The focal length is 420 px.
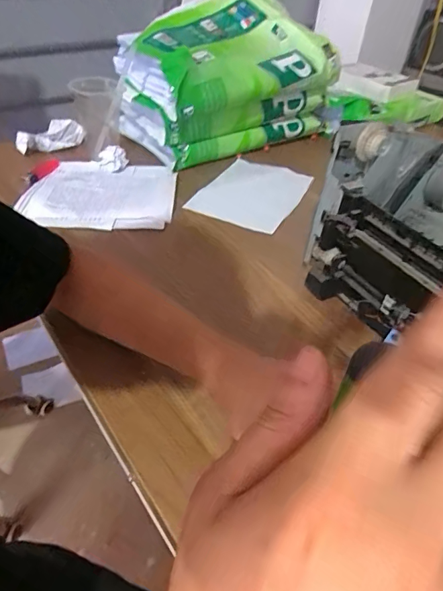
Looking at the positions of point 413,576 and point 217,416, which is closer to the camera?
point 413,576

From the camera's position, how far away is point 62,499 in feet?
3.345

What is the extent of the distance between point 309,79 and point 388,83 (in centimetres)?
25.6

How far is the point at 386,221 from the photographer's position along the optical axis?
1.296 feet

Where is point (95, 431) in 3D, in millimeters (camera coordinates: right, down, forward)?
(-329, 356, 1111)

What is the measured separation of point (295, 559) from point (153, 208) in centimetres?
55.6

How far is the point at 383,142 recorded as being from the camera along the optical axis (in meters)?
0.425

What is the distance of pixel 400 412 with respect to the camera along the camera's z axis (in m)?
0.115

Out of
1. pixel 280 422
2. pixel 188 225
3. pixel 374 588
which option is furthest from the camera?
pixel 188 225

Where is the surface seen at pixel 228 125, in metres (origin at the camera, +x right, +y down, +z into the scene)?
(0.012, -0.281, 0.703)

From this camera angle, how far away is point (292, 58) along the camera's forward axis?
700 millimetres

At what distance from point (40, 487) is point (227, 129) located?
93.2 cm

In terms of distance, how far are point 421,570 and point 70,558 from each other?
1.462ft

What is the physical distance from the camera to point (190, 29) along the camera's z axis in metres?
0.701

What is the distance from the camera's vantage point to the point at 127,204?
2.058 feet

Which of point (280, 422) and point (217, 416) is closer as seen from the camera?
point (280, 422)

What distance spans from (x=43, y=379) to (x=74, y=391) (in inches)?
4.08

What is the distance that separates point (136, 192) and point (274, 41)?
1.139ft

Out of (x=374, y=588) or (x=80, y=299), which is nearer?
(x=374, y=588)

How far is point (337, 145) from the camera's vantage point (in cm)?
41.4

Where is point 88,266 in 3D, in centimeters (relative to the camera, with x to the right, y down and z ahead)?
(-12.9, -2.8, 41.3)

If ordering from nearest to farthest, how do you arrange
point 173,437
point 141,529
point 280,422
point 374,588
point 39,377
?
point 374,588 < point 280,422 < point 173,437 < point 141,529 < point 39,377

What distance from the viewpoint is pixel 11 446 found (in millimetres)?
1084
